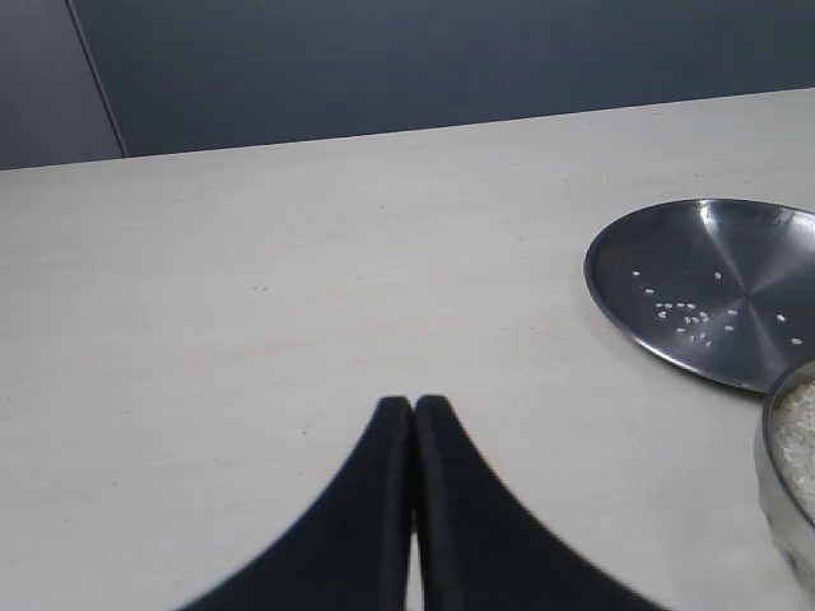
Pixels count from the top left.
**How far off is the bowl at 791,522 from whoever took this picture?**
approx. 22.7 cm

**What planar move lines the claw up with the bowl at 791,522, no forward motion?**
right by 13.7 cm and down by 9.0 cm

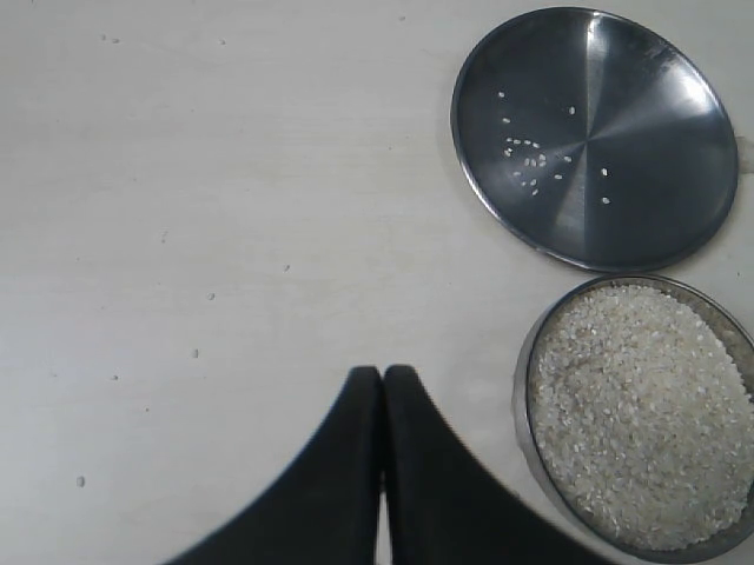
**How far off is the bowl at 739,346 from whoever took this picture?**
approx. 31.9 cm

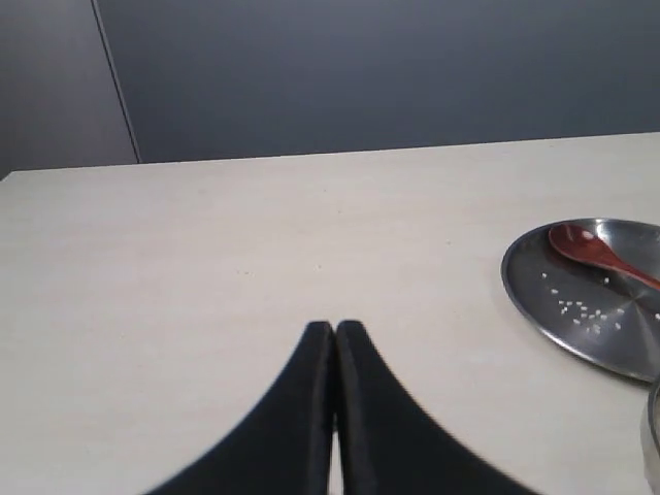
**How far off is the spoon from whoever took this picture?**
approx. 47.0 cm

